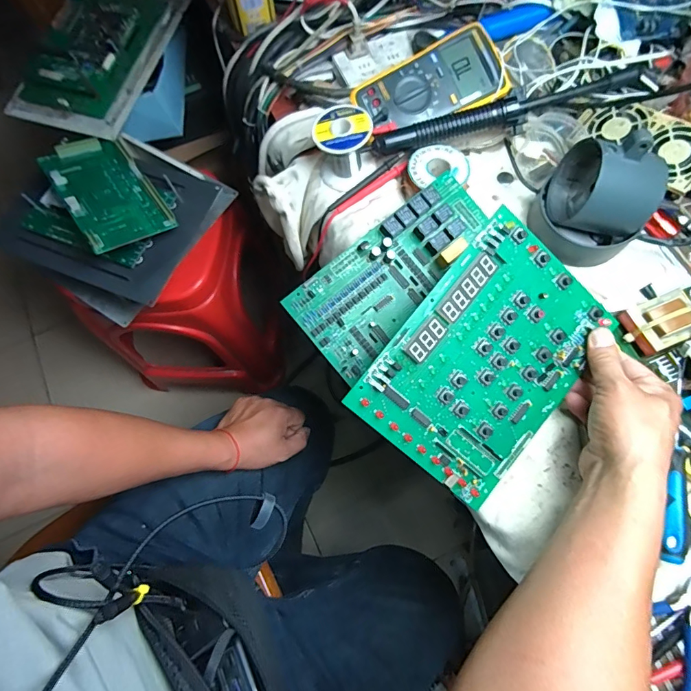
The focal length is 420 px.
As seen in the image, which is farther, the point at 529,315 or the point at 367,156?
the point at 367,156

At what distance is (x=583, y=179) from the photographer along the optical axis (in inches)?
17.11

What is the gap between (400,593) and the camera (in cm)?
54.8

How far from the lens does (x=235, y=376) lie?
0.977 meters

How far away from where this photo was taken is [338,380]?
1.089m

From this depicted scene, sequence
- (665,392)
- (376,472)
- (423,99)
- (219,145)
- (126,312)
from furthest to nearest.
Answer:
(376,472), (219,145), (126,312), (423,99), (665,392)

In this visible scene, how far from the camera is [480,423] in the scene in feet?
1.194

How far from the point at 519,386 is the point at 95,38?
2.722 feet

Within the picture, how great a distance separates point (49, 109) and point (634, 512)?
93.2 cm

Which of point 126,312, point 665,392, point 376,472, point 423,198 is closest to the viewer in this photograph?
point 665,392

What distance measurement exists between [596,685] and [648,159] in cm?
40.5

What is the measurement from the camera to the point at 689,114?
17.39 inches

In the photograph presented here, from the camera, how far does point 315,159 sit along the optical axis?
499mm

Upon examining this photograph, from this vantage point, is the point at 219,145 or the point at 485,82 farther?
the point at 219,145

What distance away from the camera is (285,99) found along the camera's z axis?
1.842 feet

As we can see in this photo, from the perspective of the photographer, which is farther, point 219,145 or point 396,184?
point 219,145

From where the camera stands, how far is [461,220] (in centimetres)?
42.9

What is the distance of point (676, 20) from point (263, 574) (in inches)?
33.33

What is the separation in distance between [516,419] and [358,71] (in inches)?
19.07

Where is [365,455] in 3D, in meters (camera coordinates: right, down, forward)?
(0.048, 0.273, 1.029)

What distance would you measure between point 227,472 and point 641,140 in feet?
1.816

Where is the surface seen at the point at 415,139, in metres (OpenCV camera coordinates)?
(0.078, -0.231, 0.464)

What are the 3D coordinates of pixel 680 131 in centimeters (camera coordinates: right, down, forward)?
(34.8, -22.2, 43.2)
